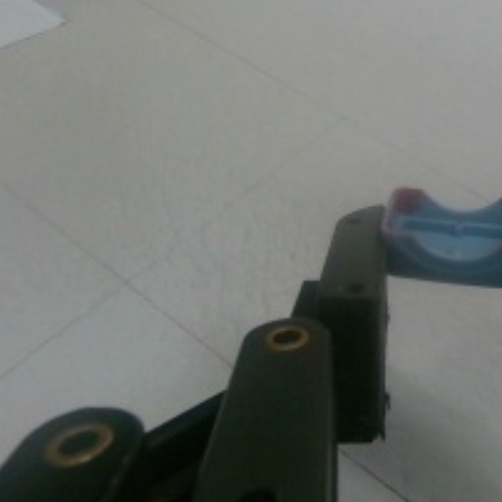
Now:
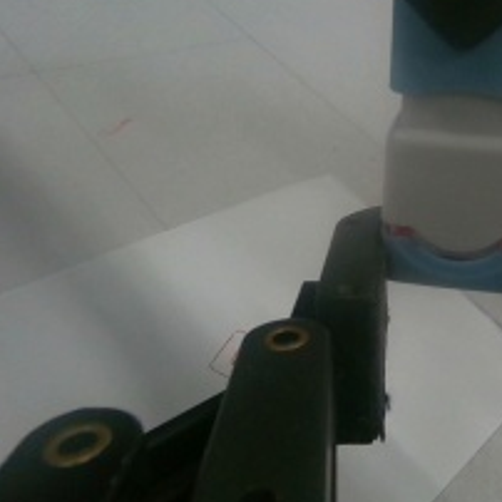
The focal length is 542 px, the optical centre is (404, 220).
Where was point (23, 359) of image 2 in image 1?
out of view
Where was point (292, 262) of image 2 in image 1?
out of view
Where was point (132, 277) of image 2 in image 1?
out of view
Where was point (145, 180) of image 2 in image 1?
out of view
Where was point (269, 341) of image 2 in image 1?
on the gripper
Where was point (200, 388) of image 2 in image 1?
out of view
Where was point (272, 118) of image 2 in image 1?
out of view
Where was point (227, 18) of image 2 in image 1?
out of view
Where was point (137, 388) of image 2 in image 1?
out of view
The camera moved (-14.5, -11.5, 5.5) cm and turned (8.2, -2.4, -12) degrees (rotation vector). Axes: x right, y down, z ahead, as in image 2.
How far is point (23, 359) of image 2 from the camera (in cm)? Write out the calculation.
Match in image 1: out of view, so can't triangulate
Depth: about 12.2 cm
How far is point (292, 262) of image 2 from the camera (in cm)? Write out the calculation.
Match in image 1: out of view, so can't triangulate
Depth: about 16.4 cm
